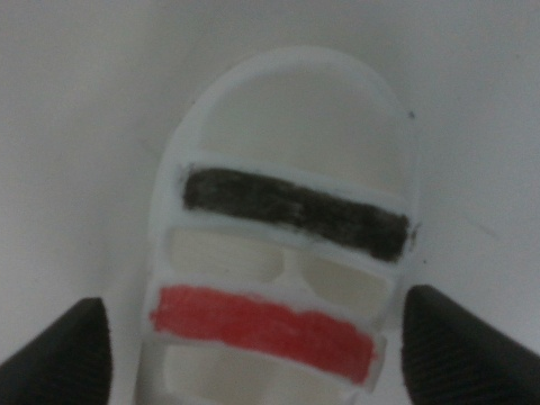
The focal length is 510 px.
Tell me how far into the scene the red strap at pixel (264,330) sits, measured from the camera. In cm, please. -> 8.7
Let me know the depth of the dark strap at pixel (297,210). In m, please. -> 0.092
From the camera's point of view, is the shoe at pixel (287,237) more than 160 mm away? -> no
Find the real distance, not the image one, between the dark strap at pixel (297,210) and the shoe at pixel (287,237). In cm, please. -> 0.5
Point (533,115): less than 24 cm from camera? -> yes
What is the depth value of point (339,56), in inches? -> 4.5
